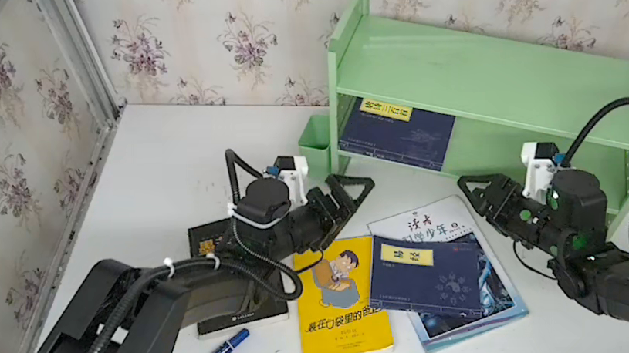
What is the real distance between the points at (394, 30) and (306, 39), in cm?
27.0
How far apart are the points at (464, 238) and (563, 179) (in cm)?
33.2
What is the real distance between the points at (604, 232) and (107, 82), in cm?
101.8
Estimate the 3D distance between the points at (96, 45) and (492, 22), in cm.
81.5
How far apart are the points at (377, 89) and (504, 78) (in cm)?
20.7
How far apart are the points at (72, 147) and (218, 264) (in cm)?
65.6
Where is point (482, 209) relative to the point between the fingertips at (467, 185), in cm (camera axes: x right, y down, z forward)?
0.7, 3.1, -8.2
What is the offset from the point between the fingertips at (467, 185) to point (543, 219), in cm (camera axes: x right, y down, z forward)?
8.3, 4.2, -11.2
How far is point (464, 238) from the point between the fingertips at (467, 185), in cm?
17.0
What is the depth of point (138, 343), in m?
0.475
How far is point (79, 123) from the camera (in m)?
1.156
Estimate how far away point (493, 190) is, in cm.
79.7
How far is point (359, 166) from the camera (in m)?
1.116
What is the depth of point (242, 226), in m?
0.721
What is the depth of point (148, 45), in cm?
118.0
